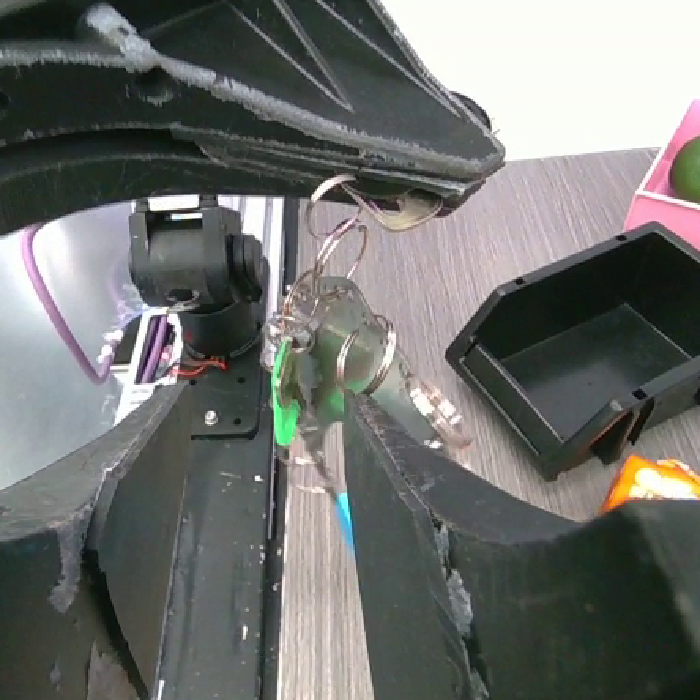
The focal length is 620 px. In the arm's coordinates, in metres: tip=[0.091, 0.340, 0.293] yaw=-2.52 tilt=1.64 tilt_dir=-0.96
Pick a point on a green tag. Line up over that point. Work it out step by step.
Green tag: pixel (284, 412)
Going straight down, the gripper lands at: (333, 699)
Gap right in the image ≈ 0.002 m
Gap up in the image ≈ 0.015 m
Image right, in the arm's axes = (cos(yaw), sin(yaw)) = (cos(-2.52), sin(-2.52)) = (-0.813, -0.582)
Image up, in the arm's axes = (-sin(yaw), cos(yaw)) = (0.582, -0.813)
Move = gap right · image right + gap up · image up = 0.002 · (-0.813, -0.582) + 0.015 · (0.582, -0.813) = (0.007, -0.013) m
Target = tip + move = (0.091, 0.340) + (0.007, -0.013) = (0.098, 0.327) m
Length of the move = √(0.007² + (-0.013)²) = 0.015 m
Lined up to begin with (within 0.02 m)? 0.015 < 0.02, so yes
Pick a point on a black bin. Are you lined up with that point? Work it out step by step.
Black bin: pixel (631, 333)
Going straight down, the gripper lands at: (333, 699)
Gap right in the image ≈ 0.250 m
Gap up in the image ≈ 0.242 m
Image right, in the arm's axes = (cos(yaw), sin(yaw)) = (cos(-2.52), sin(-2.52)) = (-0.813, -0.582)
Image up, in the arm's axes = (-sin(yaw), cos(yaw)) = (0.582, -0.813)
Move = gap right · image right + gap up · image up = 0.250 · (-0.813, -0.582) + 0.242 · (0.582, -0.813) = (-0.062, -0.342) m
Target = tip + move = (0.091, 0.340) + (-0.062, -0.342) = (0.029, -0.002) m
Length of the move = √((-0.062)² + (-0.342)²) = 0.348 m
Lined up (within 0.02 m)? 0.348 ≥ 0.02, so no
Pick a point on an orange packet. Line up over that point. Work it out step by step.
Orange packet: pixel (642, 480)
Going straight down, the gripper lands at: (333, 699)
Gap right in the image ≈ 0.200 m
Gap up in the image ≈ 0.106 m
Image right, in the arm's axes = (cos(yaw), sin(yaw)) = (cos(-2.52), sin(-2.52)) = (-0.813, -0.582)
Image up, in the arm's axes = (-sin(yaw), cos(yaw)) = (0.582, -0.813)
Move = gap right · image right + gap up · image up = 0.200 · (-0.813, -0.582) + 0.106 · (0.582, -0.813) = (-0.101, -0.203) m
Target = tip + move = (0.091, 0.340) + (-0.101, -0.203) = (-0.010, 0.137) m
Length of the move = √((-0.101)² + (-0.203)²) = 0.227 m
Lined up to begin with (within 0.02 m)? 0.227 ≥ 0.02, so no
